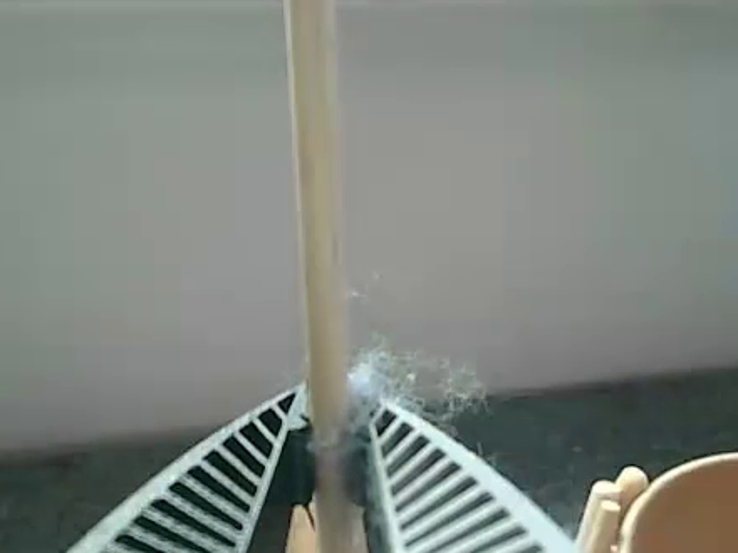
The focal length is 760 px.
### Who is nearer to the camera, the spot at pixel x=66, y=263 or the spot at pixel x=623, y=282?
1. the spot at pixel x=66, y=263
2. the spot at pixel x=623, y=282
1

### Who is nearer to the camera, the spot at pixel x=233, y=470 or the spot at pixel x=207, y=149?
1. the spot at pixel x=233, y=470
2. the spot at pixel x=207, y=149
1

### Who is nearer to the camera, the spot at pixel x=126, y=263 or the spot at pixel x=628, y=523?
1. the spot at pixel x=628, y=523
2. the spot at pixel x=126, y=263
1

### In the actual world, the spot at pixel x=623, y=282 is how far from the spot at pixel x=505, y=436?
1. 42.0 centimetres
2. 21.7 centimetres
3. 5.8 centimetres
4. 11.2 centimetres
4

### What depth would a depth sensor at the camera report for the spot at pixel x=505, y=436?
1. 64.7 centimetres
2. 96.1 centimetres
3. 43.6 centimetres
3

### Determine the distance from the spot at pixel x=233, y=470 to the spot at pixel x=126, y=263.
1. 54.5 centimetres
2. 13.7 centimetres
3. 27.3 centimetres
3

